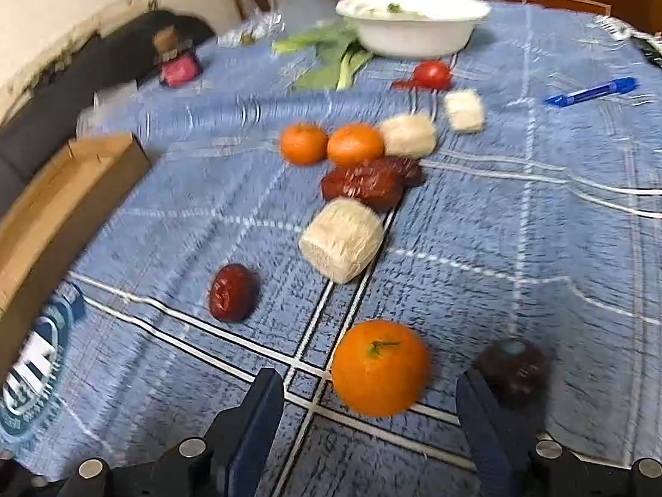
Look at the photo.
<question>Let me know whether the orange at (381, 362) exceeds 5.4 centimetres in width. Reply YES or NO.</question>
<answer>NO.</answer>
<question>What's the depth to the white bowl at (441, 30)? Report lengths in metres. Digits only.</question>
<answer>0.268</answer>
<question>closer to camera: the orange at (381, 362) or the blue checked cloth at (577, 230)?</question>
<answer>orange</answer>
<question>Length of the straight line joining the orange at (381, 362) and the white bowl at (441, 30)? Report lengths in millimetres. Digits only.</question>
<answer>295</answer>
